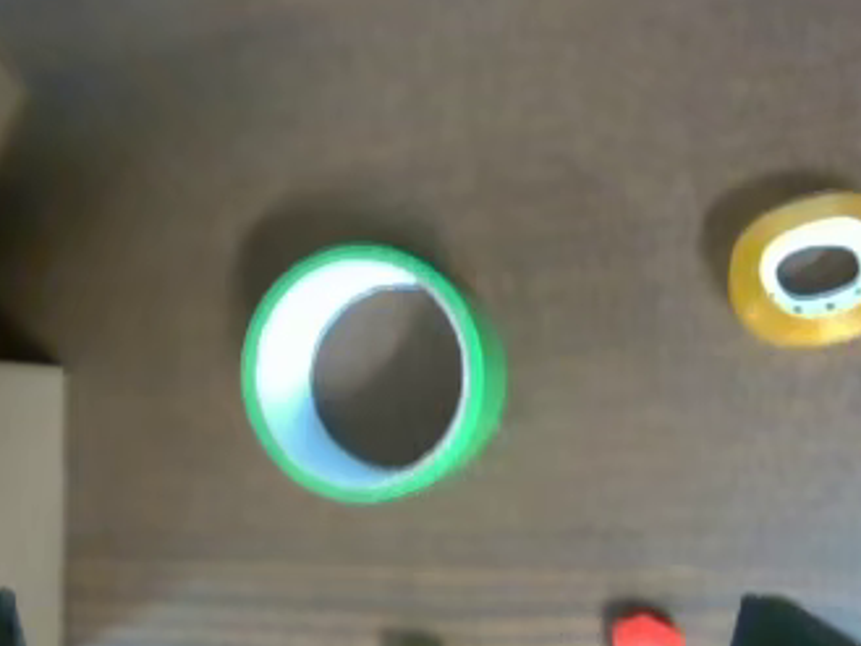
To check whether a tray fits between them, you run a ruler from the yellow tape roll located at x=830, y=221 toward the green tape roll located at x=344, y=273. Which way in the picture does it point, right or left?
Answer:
Left.
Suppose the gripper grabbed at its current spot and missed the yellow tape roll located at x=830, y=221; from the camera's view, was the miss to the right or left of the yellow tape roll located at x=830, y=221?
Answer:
Left.
